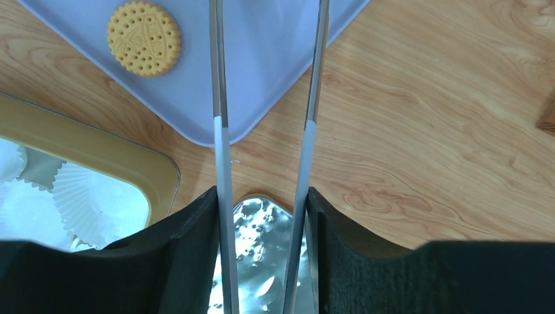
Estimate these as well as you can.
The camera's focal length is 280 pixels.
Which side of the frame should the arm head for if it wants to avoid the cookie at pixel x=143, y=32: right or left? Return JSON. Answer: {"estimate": "right"}
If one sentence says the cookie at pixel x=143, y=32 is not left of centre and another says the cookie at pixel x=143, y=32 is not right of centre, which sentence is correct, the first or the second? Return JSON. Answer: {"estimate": "the second"}
